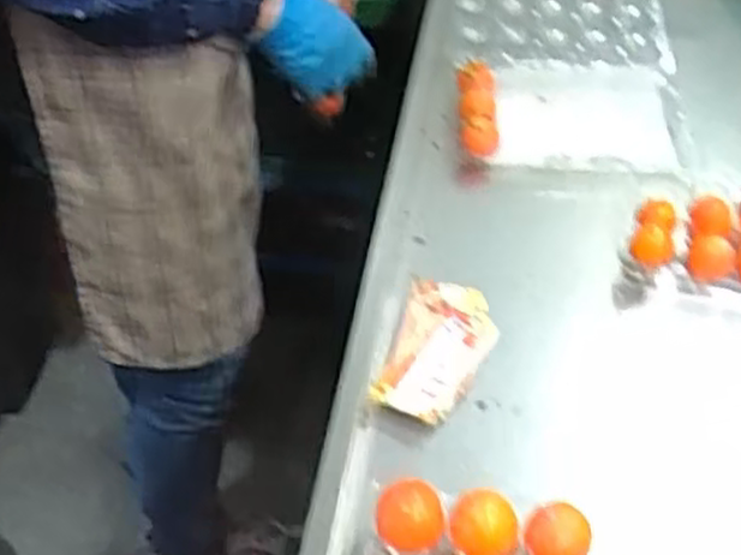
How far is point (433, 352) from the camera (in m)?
0.684
